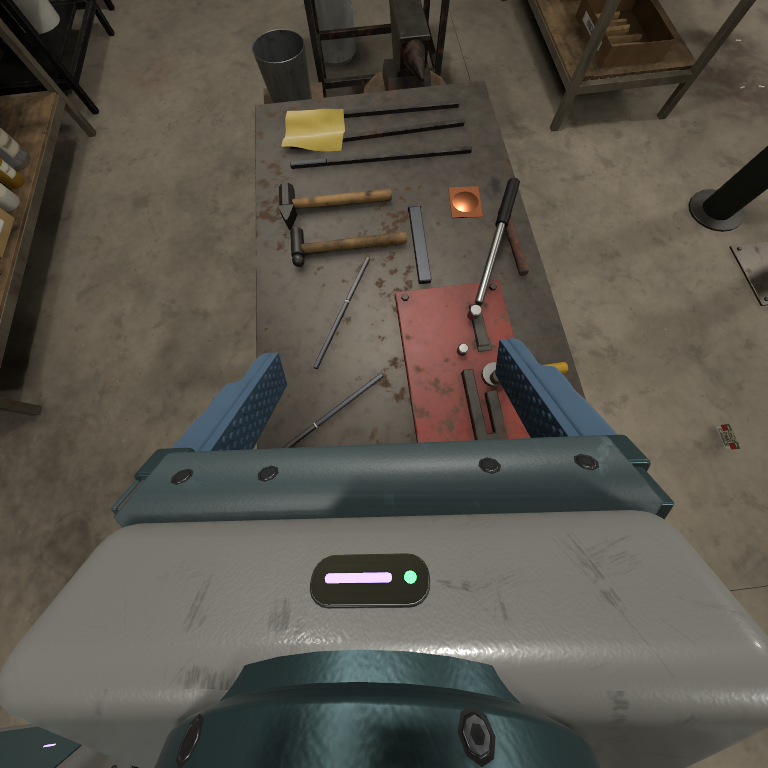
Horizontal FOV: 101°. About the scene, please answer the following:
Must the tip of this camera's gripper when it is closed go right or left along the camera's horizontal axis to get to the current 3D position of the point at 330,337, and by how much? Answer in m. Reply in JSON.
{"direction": "left", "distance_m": 0.123}

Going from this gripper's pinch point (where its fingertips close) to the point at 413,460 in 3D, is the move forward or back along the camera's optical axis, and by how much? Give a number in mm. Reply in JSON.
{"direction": "back", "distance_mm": 91}

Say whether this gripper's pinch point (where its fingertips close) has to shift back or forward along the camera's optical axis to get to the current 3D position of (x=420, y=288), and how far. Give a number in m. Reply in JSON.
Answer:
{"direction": "forward", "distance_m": 0.587}

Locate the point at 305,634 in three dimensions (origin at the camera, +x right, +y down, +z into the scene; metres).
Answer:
(-0.011, 0.036, 0.045)

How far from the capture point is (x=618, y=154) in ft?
6.476

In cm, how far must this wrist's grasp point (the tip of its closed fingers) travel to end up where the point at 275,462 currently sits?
9.7

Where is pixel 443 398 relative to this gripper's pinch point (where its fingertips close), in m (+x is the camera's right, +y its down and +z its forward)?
(0.119, 0.041, 0.477)

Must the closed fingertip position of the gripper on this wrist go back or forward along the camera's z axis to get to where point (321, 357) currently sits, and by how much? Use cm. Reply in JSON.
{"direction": "forward", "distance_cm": 53.1}

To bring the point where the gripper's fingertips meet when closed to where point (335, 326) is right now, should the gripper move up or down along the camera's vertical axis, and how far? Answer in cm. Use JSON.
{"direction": "up", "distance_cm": 12.0}

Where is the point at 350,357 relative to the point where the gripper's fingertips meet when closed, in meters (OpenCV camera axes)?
(-0.077, -0.048, 0.539)

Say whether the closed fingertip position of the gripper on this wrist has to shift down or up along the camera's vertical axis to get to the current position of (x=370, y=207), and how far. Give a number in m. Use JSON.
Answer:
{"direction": "up", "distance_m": 0.452}

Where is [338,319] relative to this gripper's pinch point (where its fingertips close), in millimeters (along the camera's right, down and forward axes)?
(-106, -137, 556)

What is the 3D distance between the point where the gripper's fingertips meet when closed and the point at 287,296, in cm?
66.3

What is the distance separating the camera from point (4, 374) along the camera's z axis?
1628 mm

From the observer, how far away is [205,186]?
196.7 centimetres

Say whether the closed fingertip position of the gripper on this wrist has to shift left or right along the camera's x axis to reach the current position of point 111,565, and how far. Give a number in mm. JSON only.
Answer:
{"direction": "left", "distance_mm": 50}

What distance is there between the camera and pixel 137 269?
5.900 ft

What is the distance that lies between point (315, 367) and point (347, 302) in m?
0.173
